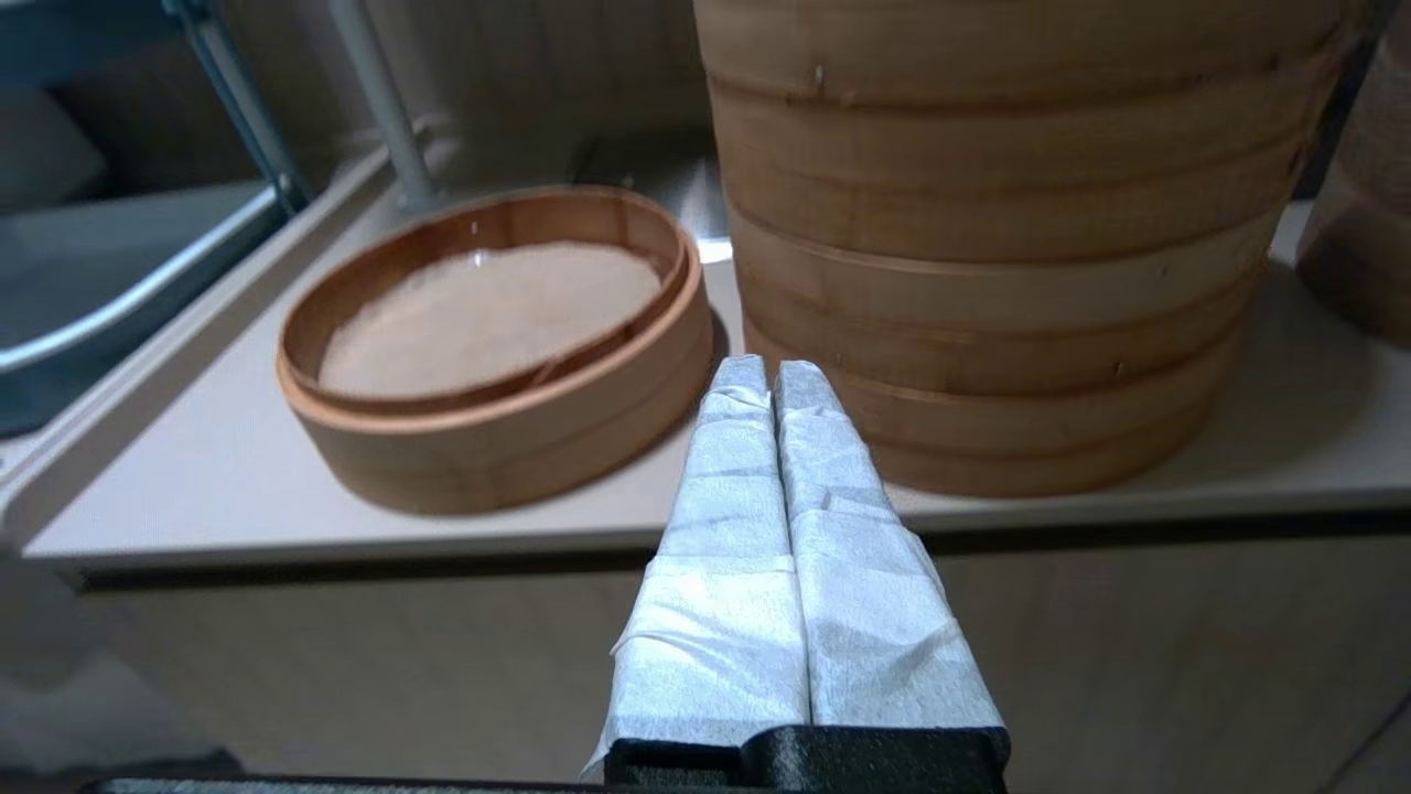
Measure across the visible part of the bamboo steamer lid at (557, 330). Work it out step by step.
Actual span ~ 23.3 cm
Endpoints: (305, 428), (700, 276)
Span in pixels = sqrt((700 - 305)**2 + (428 - 276)**2) = 423 px
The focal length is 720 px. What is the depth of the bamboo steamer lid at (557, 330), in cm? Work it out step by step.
Depth = focal length * actual span / span in pixels = 720 * 23.3 / 423 = 39.7 cm
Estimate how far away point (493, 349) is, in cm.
45.8
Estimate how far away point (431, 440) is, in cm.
36.0
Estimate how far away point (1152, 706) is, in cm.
44.6
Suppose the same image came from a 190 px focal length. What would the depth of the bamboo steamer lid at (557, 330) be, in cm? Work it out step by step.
Depth = focal length * actual span / span in pixels = 190 * 23.3 / 423 = 10.5 cm
